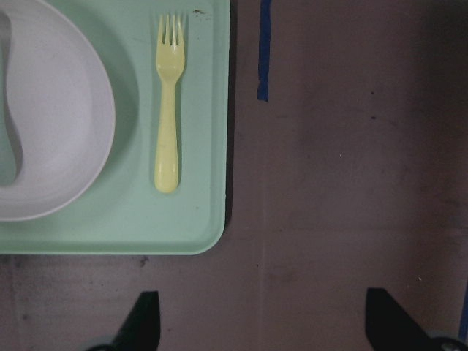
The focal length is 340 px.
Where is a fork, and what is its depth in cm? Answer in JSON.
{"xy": [170, 47], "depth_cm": 30.4}
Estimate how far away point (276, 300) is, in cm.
36.1
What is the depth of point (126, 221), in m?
0.335
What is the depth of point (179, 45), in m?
0.305
